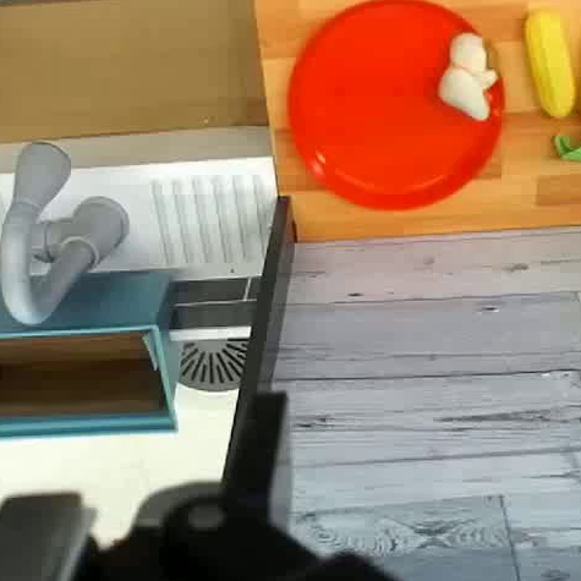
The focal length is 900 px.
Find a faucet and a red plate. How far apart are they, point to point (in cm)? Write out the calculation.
Faucet: at (71, 240), depth: about 72.7 cm
Red plate: at (392, 148), depth: about 76.0 cm
Difference in the image plane: about 27.2 cm
Depth difference = 76.0 - 72.7 = 3.3 cm
Distance = sqrt(difference in the image plane^2 + depth difference^2) = sqrt(27.2^2 + 3.3^2) = 27.4 cm
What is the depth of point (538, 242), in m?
0.775
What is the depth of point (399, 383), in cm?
60.9
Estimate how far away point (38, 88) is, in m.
0.858
